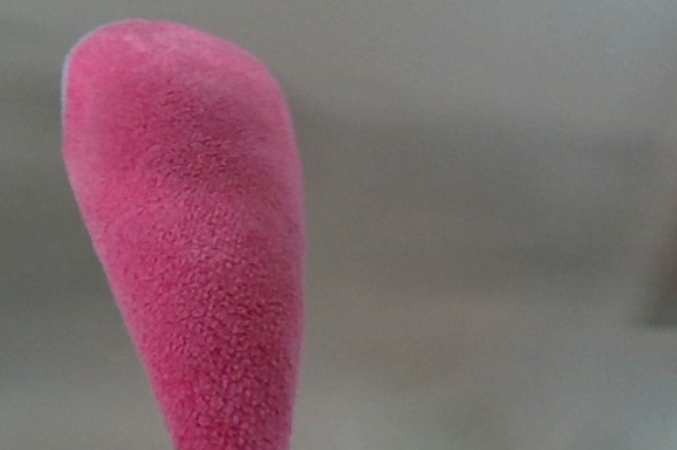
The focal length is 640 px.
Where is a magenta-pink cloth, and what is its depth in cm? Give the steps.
Pixel: (179, 136)
Edges: (117, 300), (303, 235)
Size in the image = √((303 − 117)² + (300 − 235)²) = 197 px
Physical size ≈ 4.9 cm
Depth = focal length × physical size ÷ size in the image = 640 × 4.9 ÷ 197 = 15.9 cm
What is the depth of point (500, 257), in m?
0.623
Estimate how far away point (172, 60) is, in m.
0.185
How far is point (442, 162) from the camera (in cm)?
55.9
